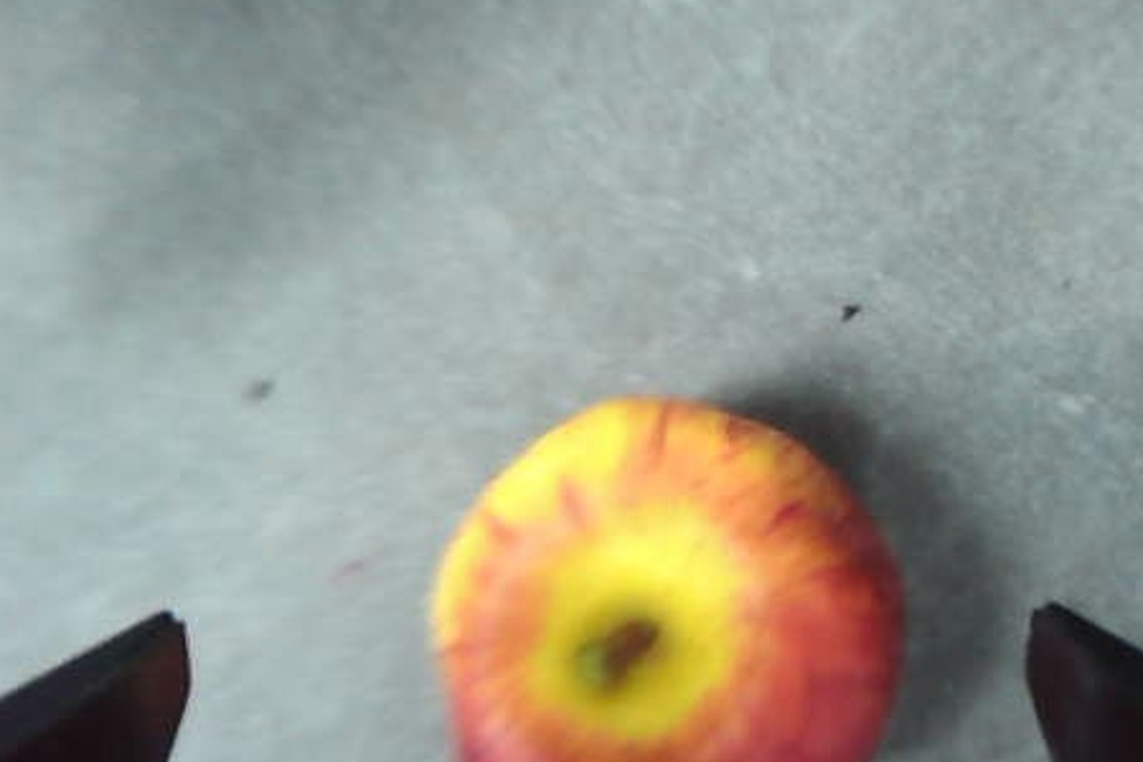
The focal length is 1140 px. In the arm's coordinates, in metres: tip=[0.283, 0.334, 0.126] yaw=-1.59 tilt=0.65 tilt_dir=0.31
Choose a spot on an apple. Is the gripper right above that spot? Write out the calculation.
Apple: at (664, 643)
Spot straight below the gripper: (669, 645)
Offset right in the image ~ -0.001 m
Offset up in the image ~ 0.000 m
Image right, in the arm's axes = (cos(yaw), sin(yaw)) = (cos(-1.59), sin(-1.59)) = (-0.019, -1.000)
Image up, in the arm's axes = (-sin(yaw), cos(yaw)) = (1.000, -0.019)
Move = offset right * image right + offset up * image up = -0.001 * (-0.019, -1.000) + 0.000 * (1.000, -0.019) = (0.000, 0.001) m
Goal = tip + move = (0.283, 0.334) + (0.000, 0.001) = (0.283, 0.335) m
Distance to move = sqrt(0.000**2 + 0.001**2) = 0.001 m
Lined up (within 0.02 m)? 0.001 < 0.02, so yes
